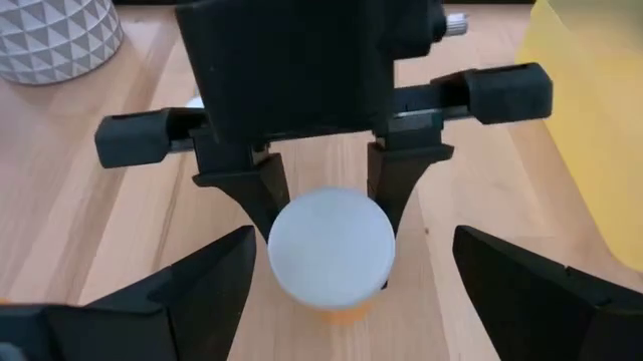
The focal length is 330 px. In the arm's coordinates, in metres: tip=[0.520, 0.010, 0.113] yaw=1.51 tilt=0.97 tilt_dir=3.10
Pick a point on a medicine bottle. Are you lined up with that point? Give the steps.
Medicine bottle: at (332, 249)
Spot straight below the gripper: (353, 242)
Error right in the picture ≈ -0.008 m
Error up in the picture ≈ -0.002 m
Picture right, in the arm's axes = (cos(yaw), sin(yaw)) = (cos(1.51), sin(1.51)) = (0.061, 0.998)
Picture up, in the arm's axes = (-sin(yaw), cos(yaw)) = (-0.998, 0.061)
Move = error right × picture right + error up × picture up = -0.008 × (0.061, 0.998) + (-0.002) × (-0.998, 0.061) = (0.002, -0.008) m
Target = tip + move = (0.520, 0.010) + (0.002, -0.008) = (0.522, 0.002) m
Distance to move = √(0.002² + (-0.008)²) = 0.008 m
Lined up (within 0.02 m)? 0.008 < 0.02, so yes
